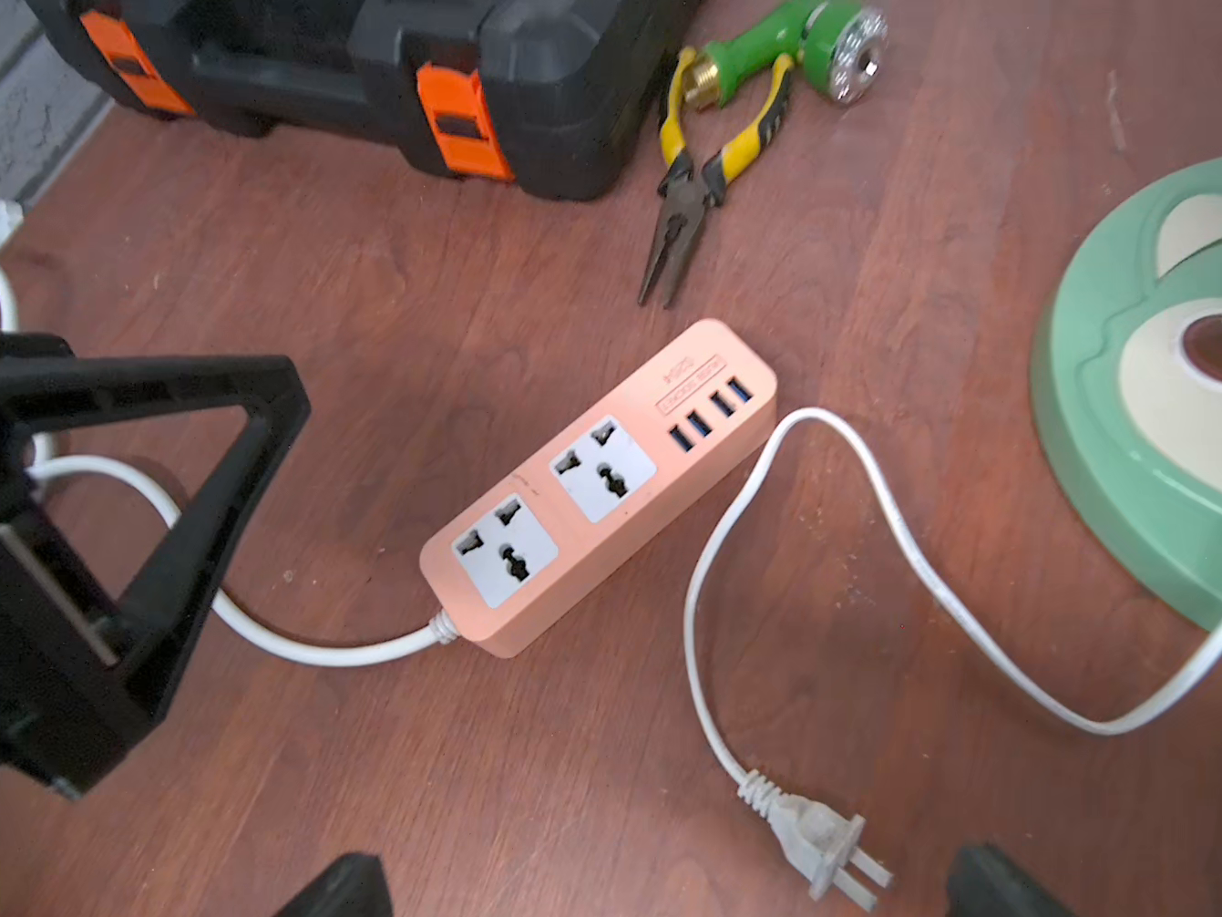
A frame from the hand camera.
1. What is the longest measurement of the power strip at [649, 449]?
~16.2 cm
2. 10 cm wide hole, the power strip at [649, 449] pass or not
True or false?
True
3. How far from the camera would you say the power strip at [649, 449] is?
~25.5 cm
